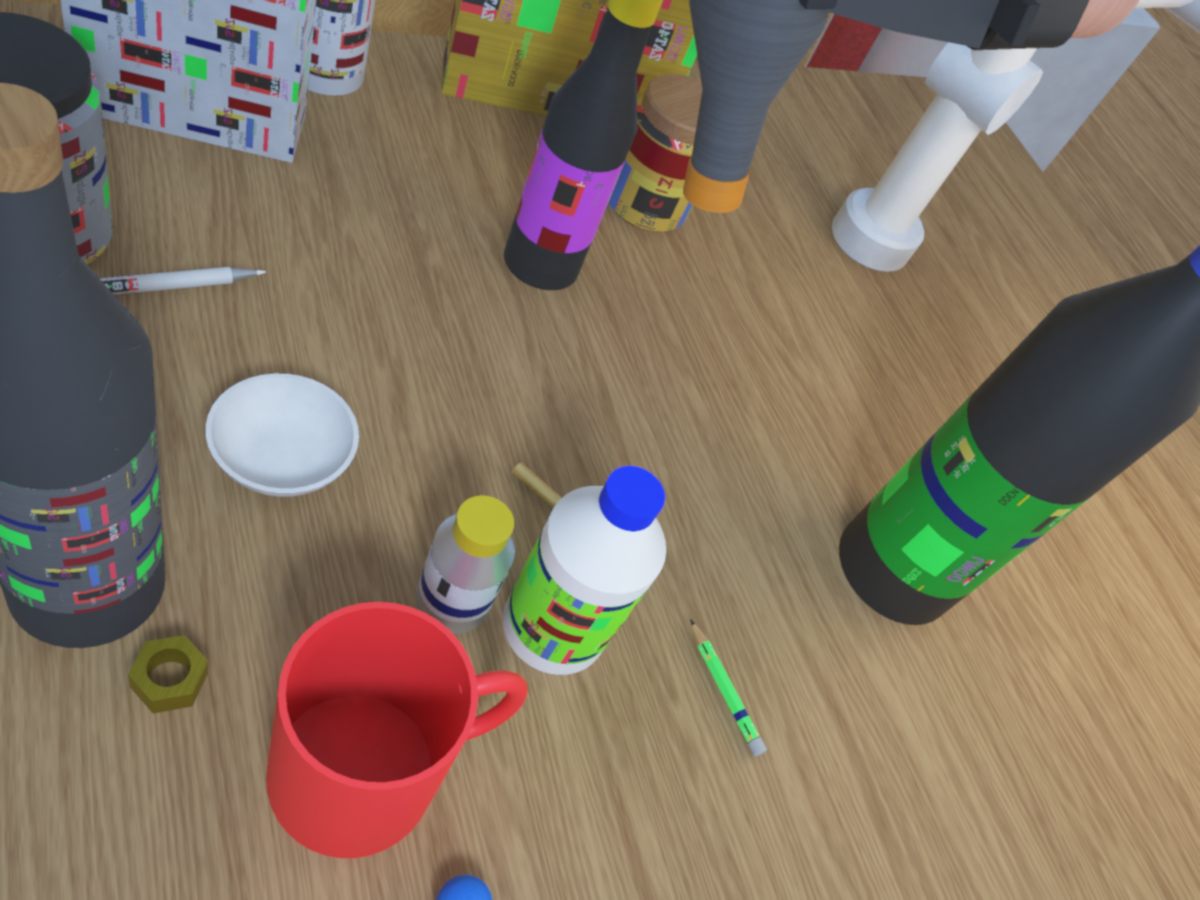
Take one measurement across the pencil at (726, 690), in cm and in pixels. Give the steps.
Actual span ≈ 8.8 cm
Edges: (690, 621), (760, 753)
Apparent span = sqrt((760 - 690)^2 + (753 - 621)^2) = 149 px
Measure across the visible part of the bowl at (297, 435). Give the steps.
Actual span ≈ 8.5 cm
Edges: (206, 435), (358, 435)
Apparent span = 358 - 206 = 152 px
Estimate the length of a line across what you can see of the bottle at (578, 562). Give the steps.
Actual span ≈ 6.1 cm
Edges: (537, 542), (642, 595)
Apparent span = sqrt((642 - 537)^2 + (595 - 542)^2) = 118 px
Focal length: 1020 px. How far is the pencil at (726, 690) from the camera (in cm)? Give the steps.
Depth = focal length * actual span / apparent span = 1020 * 8.8 / 149 = 60.2 cm
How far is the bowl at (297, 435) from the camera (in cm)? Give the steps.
Depth = focal length * actual span / apparent span = 1020 * 8.5 / 152 = 57.0 cm
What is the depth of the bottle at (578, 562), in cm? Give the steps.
Depth = focal length * actual span / apparent span = 1020 * 6.1 / 118 = 52.7 cm
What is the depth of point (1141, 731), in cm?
69.8
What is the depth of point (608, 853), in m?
0.540
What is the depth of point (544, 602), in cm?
54.0
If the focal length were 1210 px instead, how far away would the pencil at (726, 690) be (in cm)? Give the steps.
Depth = focal length * actual span / apparent span = 1210 * 8.8 / 149 = 71.5 cm
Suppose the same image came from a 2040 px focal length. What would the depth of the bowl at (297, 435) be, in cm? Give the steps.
Depth = focal length * actual span / apparent span = 2040 * 8.5 / 152 = 114.1 cm
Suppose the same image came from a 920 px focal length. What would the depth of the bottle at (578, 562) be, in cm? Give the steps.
Depth = focal length * actual span / apparent span = 920 * 6.1 / 118 = 47.6 cm
